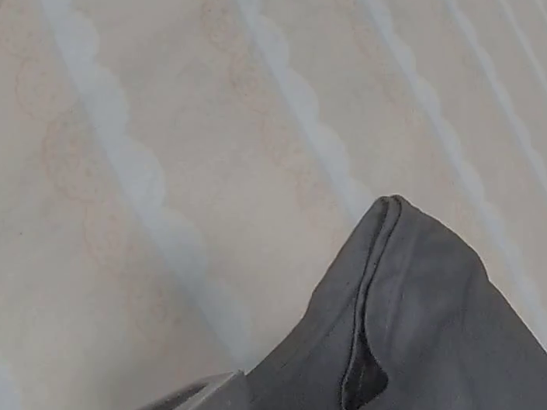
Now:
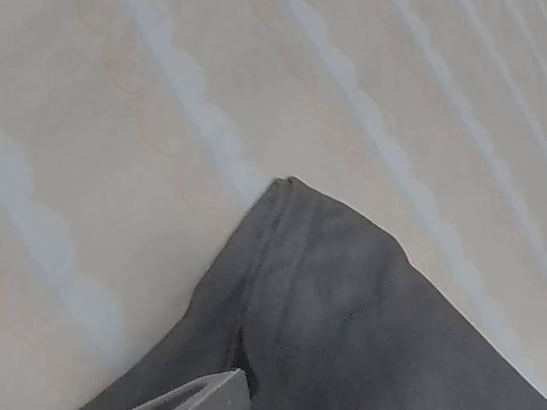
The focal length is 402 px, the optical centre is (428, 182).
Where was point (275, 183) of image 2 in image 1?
[380, 200]
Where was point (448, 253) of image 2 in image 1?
[513, 269]
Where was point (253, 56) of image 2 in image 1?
[357, 82]
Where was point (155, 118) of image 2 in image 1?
[278, 136]
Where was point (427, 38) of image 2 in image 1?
[493, 70]
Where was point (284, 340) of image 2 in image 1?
[390, 343]
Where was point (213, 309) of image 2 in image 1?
[334, 314]
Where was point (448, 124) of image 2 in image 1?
[512, 151]
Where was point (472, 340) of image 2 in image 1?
[533, 348]
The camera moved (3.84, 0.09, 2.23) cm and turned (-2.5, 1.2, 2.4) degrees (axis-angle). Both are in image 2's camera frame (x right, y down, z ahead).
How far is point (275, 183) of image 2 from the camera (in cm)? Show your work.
Match in image 1: (380, 200)
Lens distortion: too large to triangulate
Depth by eye ≈ 16.1 cm
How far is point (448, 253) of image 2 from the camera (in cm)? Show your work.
Match in image 1: (513, 269)
Lens distortion: small
With the camera's turn undone = (513, 269) rotated by (2.5, -1.2, -2.4) degrees = (507, 247)
Shift in x = 507 - 448 = 59 px
Pixels from centre = 507 - 428 = 79 px
Depth = (focal length × move right - pixels from centre × move ahead) / shift = (402 × 3.84 - 79 × 2.23) / 59 = (1543.68 - 176.17) / 59 = 1367.51 / 59 = 23.2 cm
